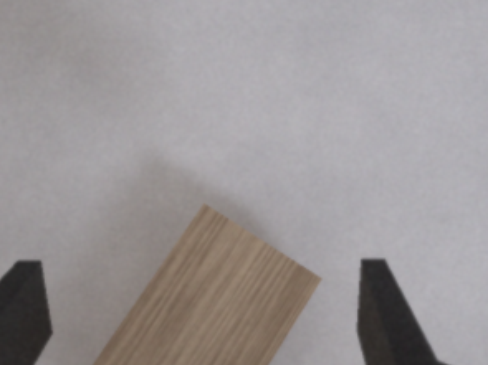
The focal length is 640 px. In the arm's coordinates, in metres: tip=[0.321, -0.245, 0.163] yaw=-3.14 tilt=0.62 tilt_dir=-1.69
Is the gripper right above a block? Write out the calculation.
Block: at (194, 346)
Where the gripper would land if lowered vertically: (204, 319)
Gap right in the picture ≈ -0.004 m
Gap up in the picture ≈ -0.009 m
Picture right, in the arm's axes = (cos(yaw), sin(yaw)) = (cos(-3.14), sin(-3.14)) = (-1.000, -0.002)
Picture up, in the arm's axes = (-sin(yaw), cos(yaw)) = (0.002, -1.000)
Move = gap right × picture right + gap up × picture up = -0.004 × (-1.000, -0.002) + (-0.009) × (0.002, -1.000) = (0.004, 0.009) m
Target = tip + move = (0.321, -0.245) + (0.004, 0.009) = (0.325, -0.236) m
Distance to move = √(0.004² + 0.009²) = 0.010 m
Lined up (within 0.02 m)? 0.010 < 0.02, so yes
